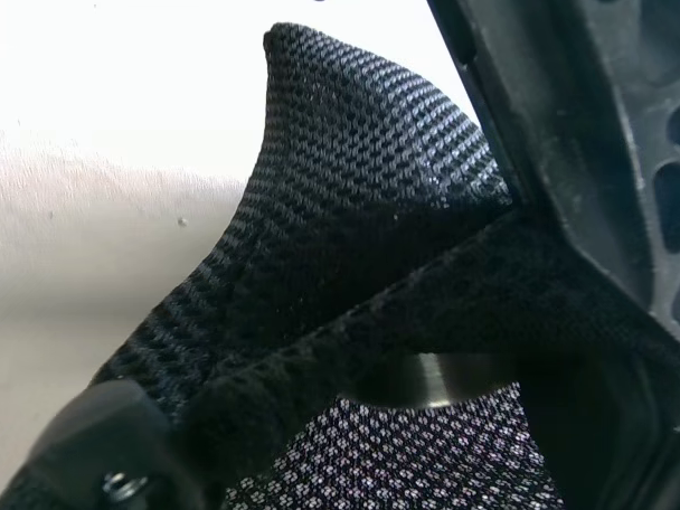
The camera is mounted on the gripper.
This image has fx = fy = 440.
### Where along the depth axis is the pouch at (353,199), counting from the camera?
3.0 inches.

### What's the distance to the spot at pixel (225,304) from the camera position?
2.7 inches.

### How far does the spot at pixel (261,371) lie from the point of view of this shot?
2.2 inches.

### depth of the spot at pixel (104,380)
2.5 inches.

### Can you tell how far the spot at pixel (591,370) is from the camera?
2.5 inches.

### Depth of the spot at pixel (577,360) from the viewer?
2.5 inches.

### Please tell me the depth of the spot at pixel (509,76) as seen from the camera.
2.0 inches.

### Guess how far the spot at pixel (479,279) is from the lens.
2.4 inches.

